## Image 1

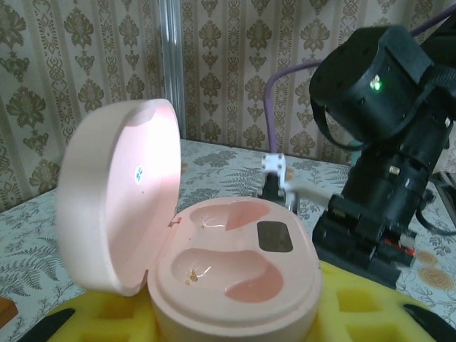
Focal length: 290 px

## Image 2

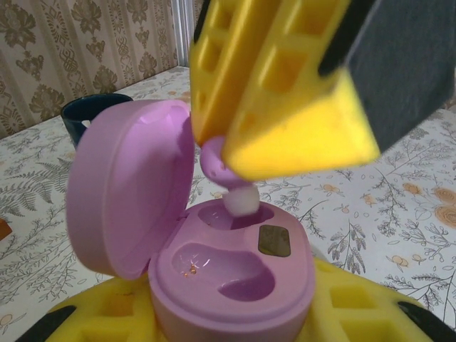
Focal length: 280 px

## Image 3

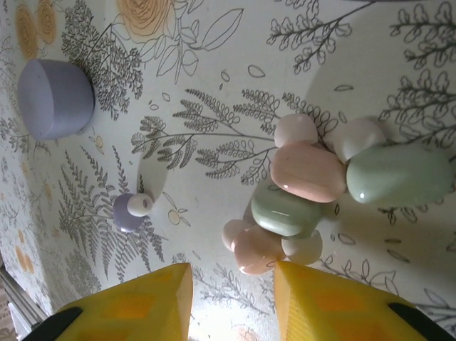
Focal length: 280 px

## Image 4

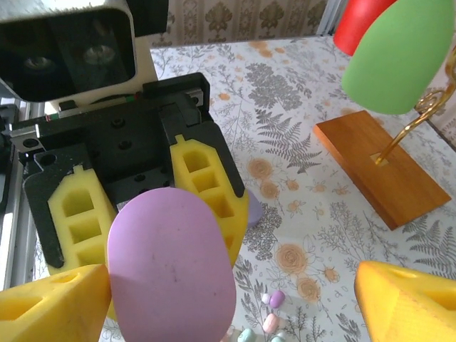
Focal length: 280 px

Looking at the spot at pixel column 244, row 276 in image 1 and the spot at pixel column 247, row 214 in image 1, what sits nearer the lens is the spot at pixel column 244, row 276 in image 1.
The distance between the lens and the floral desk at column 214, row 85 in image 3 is 0.104 metres.
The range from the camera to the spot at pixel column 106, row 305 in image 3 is 0.065 metres.
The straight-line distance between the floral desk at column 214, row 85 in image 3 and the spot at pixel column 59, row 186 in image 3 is 0.193 metres.
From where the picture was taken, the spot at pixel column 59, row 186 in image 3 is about 0.232 metres away.
